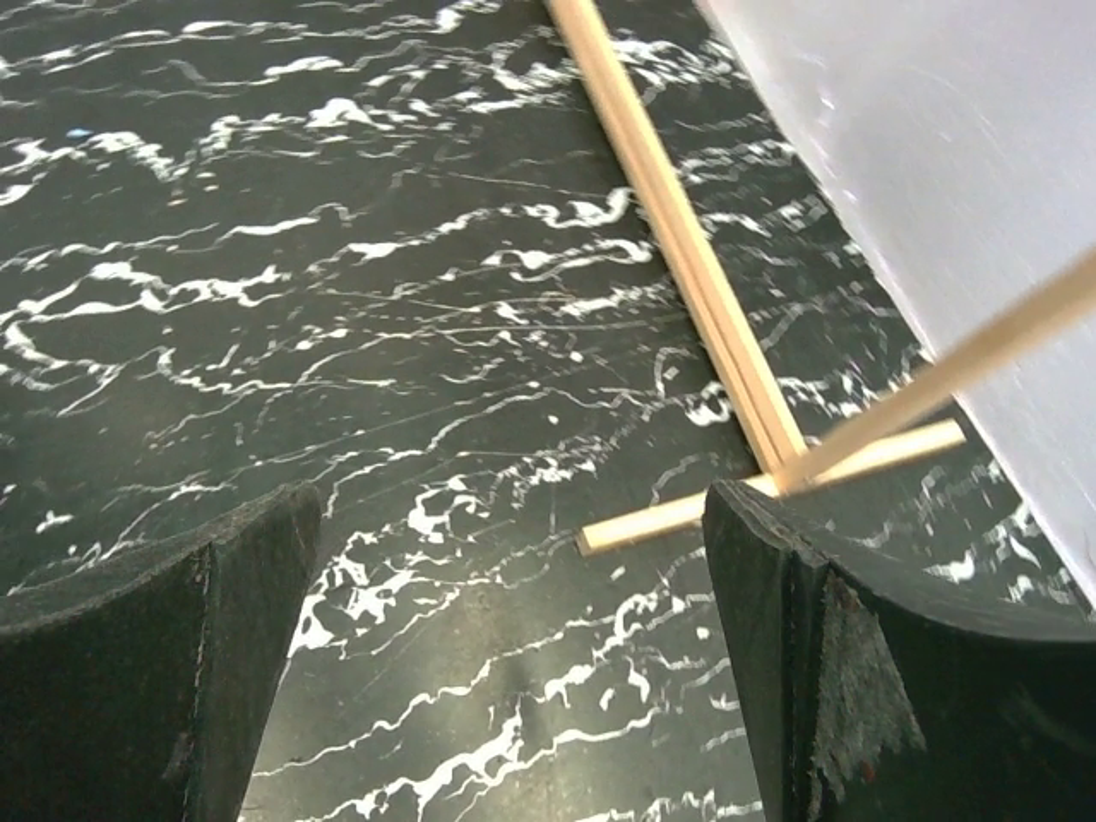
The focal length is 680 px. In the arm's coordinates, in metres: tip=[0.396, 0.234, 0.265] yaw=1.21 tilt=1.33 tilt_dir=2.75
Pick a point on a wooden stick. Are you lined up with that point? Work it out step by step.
Wooden stick: at (721, 321)
Where the gripper would land if lowered straight down: (458, 641)
Error right in the image ≈ 0.158 m
Error up in the image ≈ 0.194 m
Image right, in the arm's axes = (cos(yaw), sin(yaw)) = (cos(1.21), sin(1.21)) = (0.353, 0.936)
Image up, in the arm's axes = (-sin(yaw), cos(yaw)) = (-0.936, 0.353)
Move = error right × image right + error up × image up = 0.158 × (0.353, 0.936) + 0.194 × (-0.936, 0.353) = (-0.126, 0.216) m
New position = tip + move = (0.396, 0.234) + (-0.126, 0.216) = (0.270, 0.450) m
Distance to move = √((-0.126)² + 0.216²) = 0.250 m
Lined up (within 0.02 m)? 0.250 ≥ 0.02, so no
